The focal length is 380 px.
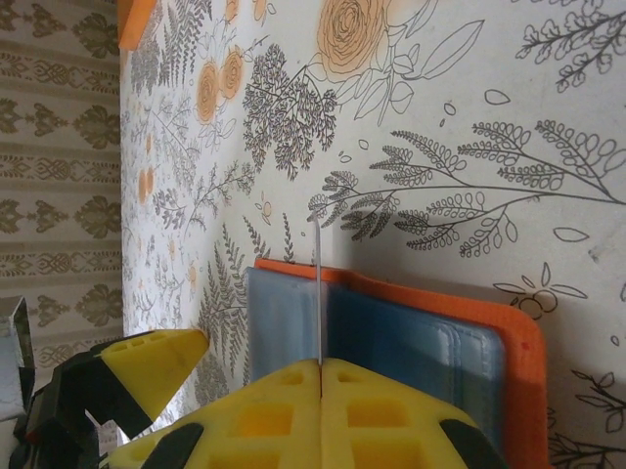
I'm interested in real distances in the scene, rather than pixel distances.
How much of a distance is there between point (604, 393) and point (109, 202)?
66.9cm

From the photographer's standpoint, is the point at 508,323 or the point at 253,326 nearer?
the point at 508,323

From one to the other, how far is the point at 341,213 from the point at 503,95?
6.7cm

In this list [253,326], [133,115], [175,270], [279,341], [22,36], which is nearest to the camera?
[279,341]

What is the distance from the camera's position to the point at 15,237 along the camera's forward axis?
54.3cm

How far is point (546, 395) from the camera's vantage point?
80mm

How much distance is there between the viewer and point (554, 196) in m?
0.08

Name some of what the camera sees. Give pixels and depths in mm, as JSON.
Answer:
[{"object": "open card holder", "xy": [514, 342], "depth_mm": 85}]

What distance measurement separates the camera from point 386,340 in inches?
4.51

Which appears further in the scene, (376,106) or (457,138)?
(376,106)

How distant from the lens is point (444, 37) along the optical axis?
104 millimetres

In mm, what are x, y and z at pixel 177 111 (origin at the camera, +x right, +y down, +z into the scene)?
(-113, -100, 310)

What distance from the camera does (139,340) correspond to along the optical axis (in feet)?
0.83

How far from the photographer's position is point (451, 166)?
103 millimetres

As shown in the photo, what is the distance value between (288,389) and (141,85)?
0.45 meters

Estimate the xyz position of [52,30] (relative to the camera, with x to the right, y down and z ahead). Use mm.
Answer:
(-390, -301, 559)

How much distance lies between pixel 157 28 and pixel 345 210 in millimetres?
329

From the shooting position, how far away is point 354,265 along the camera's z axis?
0.449ft
